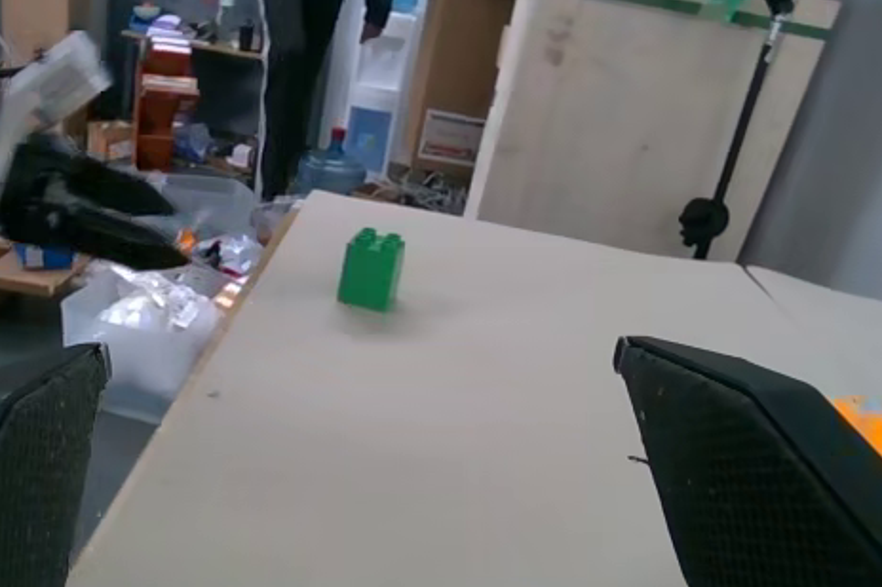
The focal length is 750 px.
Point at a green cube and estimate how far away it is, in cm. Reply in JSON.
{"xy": [371, 274], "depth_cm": 46.7}
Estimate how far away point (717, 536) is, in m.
0.080
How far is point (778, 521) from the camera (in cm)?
7.0
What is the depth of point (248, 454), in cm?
31.1
